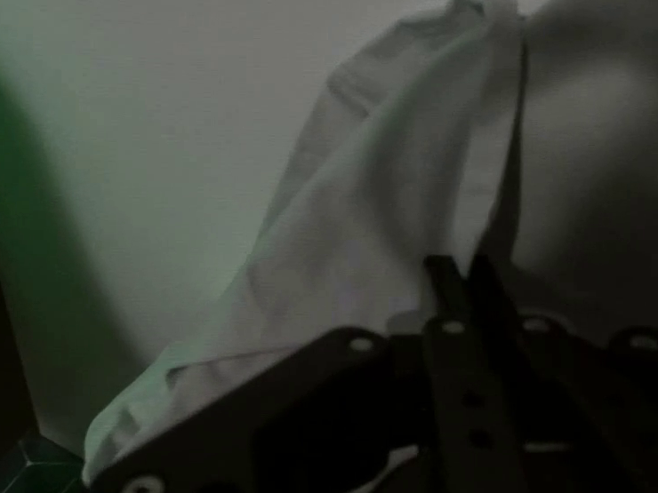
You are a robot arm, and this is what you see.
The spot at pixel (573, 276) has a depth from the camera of 0.194m.
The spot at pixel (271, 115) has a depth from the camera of 0.229m.
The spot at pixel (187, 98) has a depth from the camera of 0.241m.
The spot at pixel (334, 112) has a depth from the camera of 0.207m.
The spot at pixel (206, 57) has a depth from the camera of 0.225m.
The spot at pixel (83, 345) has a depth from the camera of 0.408m.
